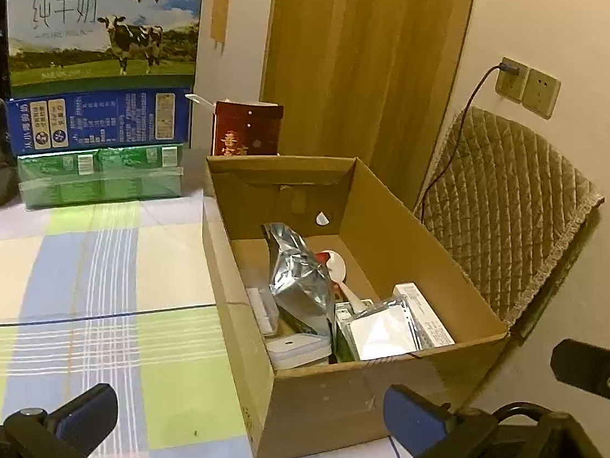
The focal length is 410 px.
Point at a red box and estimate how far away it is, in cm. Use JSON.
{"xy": [246, 129], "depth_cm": 56.5}
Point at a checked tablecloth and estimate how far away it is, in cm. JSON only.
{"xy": [1, 291], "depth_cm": 44.5}
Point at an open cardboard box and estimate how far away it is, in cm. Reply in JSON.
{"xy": [373, 417], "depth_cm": 31.0}
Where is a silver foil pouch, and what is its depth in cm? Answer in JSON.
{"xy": [295, 280], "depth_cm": 42.8}
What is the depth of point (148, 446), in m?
0.329
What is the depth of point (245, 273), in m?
0.513
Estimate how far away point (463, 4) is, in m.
0.691
